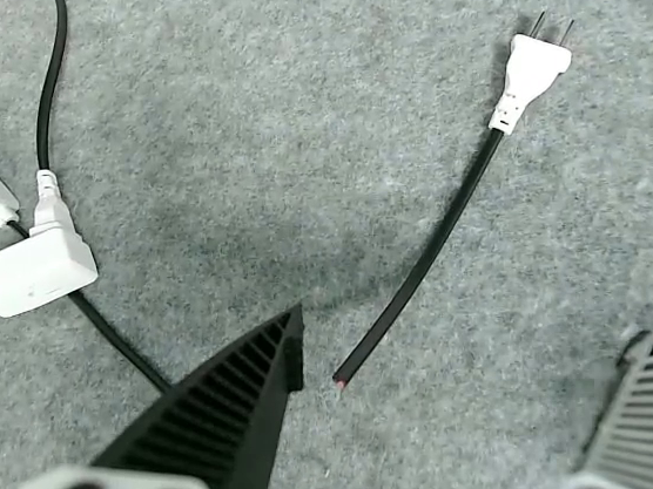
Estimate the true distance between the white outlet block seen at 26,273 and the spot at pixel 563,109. 23.8 centimeters
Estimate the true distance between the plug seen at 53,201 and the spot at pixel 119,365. 9.1 centimeters
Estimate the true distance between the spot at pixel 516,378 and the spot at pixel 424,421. 3.7 centimeters
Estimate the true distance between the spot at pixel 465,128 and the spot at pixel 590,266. 7.4 centimeters
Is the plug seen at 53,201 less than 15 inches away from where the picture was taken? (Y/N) Y
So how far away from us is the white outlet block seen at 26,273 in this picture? 23.6 centimeters
